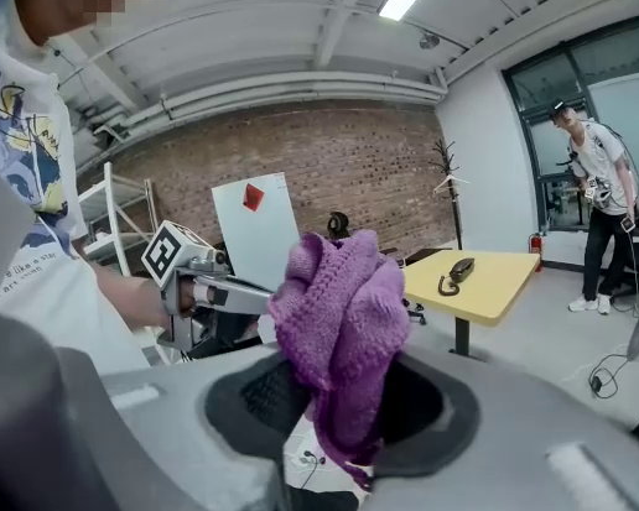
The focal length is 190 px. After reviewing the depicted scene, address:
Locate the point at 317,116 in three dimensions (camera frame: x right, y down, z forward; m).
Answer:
(-0.055, -1.591, 1.854)

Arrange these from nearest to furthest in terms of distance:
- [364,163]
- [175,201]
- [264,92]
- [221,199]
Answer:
[221,199] < [264,92] < [175,201] < [364,163]

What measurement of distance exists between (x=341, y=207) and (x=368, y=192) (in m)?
0.394

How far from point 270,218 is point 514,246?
9.710 ft

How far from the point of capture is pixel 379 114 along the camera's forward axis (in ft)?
6.541

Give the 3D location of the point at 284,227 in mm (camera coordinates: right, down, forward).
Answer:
(-257, -205, 1338)

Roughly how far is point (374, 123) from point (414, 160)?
72.7cm

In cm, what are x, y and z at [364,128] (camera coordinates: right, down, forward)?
(52.4, -157.6, 197.8)

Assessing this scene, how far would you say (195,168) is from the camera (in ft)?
5.468

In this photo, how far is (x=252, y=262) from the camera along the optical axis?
130.5cm

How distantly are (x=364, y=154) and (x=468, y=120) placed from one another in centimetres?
165.2

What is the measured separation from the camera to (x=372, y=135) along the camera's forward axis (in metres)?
2.006

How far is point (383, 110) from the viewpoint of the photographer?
1997mm

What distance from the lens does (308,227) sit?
78.18 inches

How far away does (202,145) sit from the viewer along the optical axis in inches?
64.94

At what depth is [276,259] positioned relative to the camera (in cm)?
134.9

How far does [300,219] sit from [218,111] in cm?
149.7

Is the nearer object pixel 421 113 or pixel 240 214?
pixel 240 214

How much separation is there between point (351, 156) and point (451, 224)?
1.824 metres

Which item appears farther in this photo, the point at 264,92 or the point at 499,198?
the point at 499,198

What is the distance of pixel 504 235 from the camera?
5.987 ft

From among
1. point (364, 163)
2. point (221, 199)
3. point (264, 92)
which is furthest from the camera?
point (364, 163)

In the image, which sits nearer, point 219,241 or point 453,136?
point 219,241
